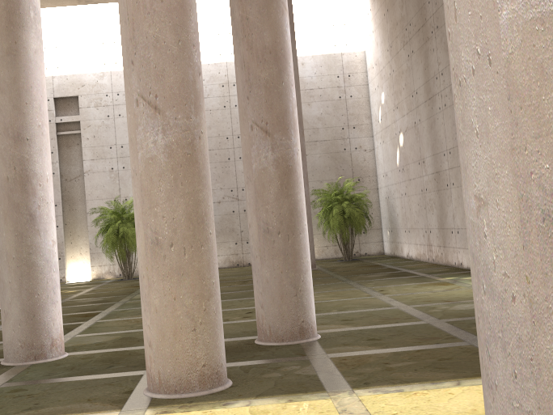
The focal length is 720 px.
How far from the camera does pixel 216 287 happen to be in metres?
7.09

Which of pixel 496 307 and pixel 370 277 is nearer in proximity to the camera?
pixel 496 307

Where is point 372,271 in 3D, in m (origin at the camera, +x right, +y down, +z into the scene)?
(2.72, 1.81, 20.55)

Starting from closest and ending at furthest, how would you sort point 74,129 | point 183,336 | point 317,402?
point 317,402, point 183,336, point 74,129

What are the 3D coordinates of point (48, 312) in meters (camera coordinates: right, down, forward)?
(-3.05, 1.41, 9.53)

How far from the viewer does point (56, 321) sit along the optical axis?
9.65 meters

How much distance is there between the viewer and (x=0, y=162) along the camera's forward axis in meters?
9.45

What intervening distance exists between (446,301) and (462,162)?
9468 millimetres

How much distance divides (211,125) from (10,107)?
63.1 ft

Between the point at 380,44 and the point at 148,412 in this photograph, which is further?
the point at 380,44

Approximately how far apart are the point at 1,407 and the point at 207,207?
2797 millimetres

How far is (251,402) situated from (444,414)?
172 centimetres

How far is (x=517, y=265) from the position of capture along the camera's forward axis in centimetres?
304

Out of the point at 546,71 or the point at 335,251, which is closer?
the point at 546,71

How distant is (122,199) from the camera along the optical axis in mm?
28265

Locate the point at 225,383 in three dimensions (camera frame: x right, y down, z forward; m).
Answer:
(-0.51, 1.73, 7.09)

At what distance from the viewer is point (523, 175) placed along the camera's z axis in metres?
3.01

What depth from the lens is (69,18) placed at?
93.7 feet

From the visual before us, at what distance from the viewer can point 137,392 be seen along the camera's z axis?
7.13 meters

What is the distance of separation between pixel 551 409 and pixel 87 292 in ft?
65.2

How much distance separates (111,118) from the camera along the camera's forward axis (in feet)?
93.0

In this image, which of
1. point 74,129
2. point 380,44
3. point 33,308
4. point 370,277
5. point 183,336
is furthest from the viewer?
point 74,129

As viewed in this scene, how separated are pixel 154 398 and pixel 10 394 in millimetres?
1805
